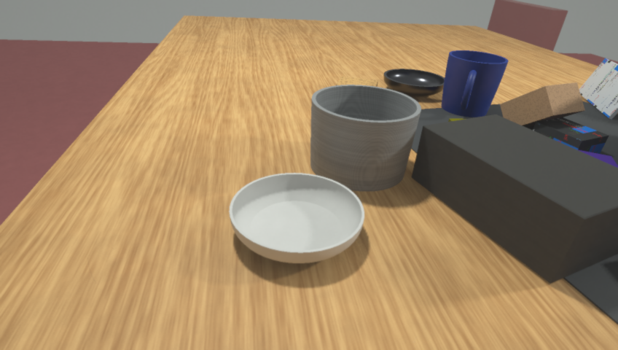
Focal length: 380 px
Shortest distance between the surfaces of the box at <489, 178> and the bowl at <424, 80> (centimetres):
21.8
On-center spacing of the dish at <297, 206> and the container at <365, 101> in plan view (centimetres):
14.0
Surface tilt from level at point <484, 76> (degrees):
86
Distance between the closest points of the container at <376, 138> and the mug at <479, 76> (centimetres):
16.4
